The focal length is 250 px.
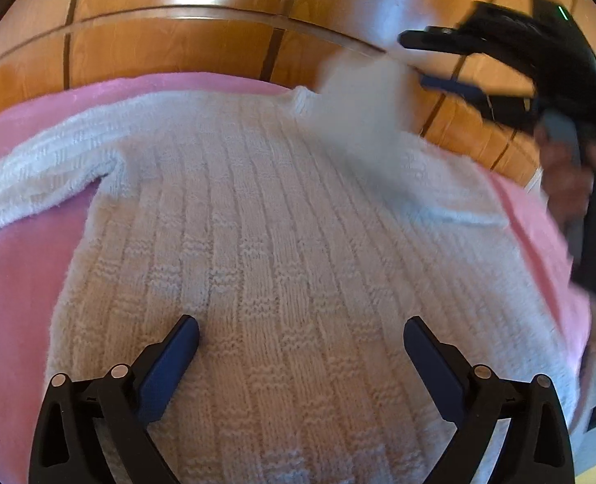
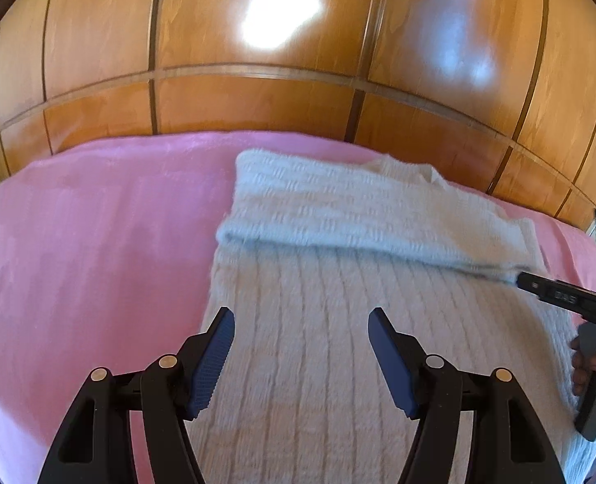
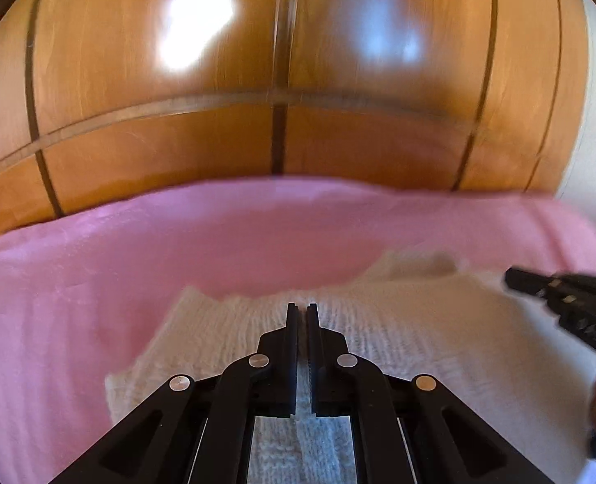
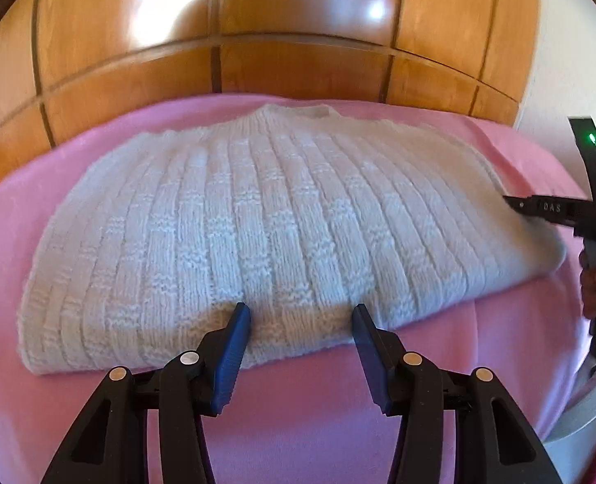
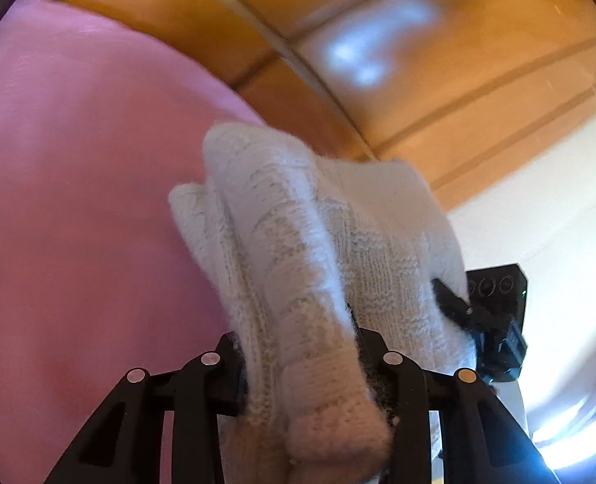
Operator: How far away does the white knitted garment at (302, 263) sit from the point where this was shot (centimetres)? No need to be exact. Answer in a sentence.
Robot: That's 9 cm.
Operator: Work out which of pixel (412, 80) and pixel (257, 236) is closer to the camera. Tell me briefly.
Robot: Pixel (257, 236), I think.
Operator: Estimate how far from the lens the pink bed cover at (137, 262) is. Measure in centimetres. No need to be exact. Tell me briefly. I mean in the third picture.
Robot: About 22 cm.
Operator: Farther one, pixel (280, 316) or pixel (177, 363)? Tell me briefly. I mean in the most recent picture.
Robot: pixel (177, 363)
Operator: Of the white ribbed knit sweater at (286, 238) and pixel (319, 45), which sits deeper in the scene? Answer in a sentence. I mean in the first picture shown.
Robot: The farther one is pixel (319, 45).
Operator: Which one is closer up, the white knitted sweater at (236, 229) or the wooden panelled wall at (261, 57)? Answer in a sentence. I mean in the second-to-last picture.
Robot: The white knitted sweater is closest.
